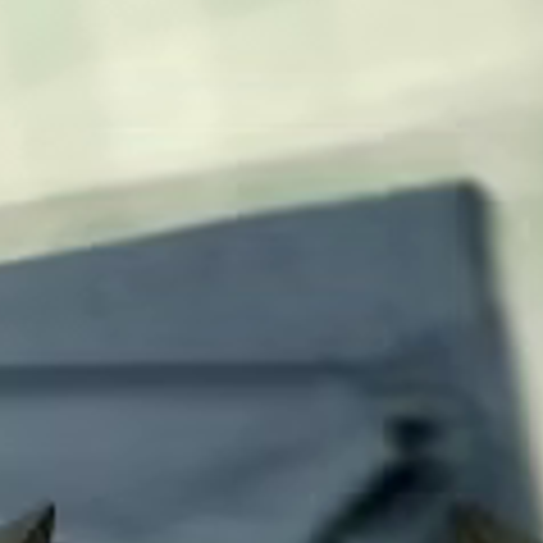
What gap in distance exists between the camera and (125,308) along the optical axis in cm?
31.1

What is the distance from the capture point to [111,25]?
29.1 centimetres

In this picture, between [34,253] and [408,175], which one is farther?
[34,253]

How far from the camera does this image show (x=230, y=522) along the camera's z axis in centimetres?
29.4

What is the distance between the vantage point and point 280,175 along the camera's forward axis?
267 mm

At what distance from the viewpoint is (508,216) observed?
23.0cm

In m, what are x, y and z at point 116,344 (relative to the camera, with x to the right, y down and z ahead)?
(-0.047, 0.022, 0.317)

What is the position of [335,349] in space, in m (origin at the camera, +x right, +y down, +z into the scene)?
(0.016, 0.020, 0.266)

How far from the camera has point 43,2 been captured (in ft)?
1.00

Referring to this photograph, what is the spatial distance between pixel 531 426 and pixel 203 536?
0.357 ft

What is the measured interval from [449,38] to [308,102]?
41 mm

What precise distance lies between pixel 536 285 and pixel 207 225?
0.308ft

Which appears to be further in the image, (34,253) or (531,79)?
(34,253)

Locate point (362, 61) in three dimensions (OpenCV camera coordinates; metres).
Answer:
(0.021, -0.048, 0.243)

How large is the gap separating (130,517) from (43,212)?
0.331ft

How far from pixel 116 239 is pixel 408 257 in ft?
0.34

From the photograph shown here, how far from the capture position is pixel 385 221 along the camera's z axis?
24.7cm

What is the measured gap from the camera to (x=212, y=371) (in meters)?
0.29

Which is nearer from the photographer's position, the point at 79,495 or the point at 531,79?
the point at 531,79

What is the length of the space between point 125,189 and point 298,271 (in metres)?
0.07

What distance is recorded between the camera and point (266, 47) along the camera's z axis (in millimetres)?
259
